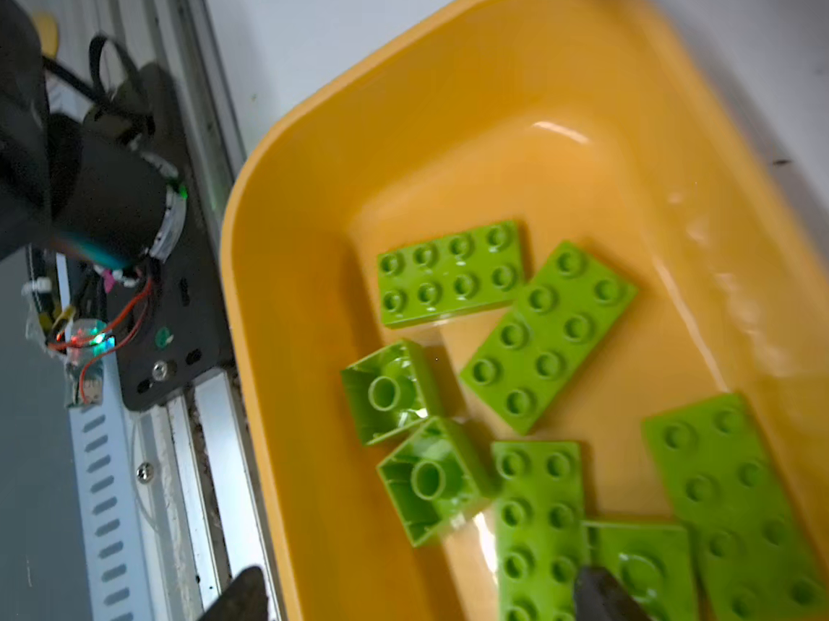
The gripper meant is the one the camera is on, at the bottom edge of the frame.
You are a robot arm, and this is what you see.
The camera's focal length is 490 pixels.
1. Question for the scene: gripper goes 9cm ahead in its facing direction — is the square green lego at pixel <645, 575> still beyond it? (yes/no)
no
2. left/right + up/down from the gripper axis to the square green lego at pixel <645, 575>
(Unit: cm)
right by 7.6, down by 5.3
